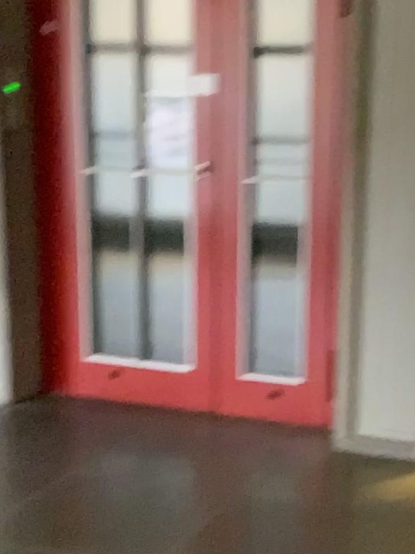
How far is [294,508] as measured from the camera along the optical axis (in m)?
4.02

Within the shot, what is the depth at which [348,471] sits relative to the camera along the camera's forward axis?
14.5ft

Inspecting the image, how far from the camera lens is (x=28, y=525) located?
3.86 meters

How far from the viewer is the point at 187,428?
4.92 m

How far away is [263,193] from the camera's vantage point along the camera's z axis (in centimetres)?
493

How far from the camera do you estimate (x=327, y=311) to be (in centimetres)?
482

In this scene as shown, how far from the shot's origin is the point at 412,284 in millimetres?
4412

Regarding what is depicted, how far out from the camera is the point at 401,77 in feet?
14.2
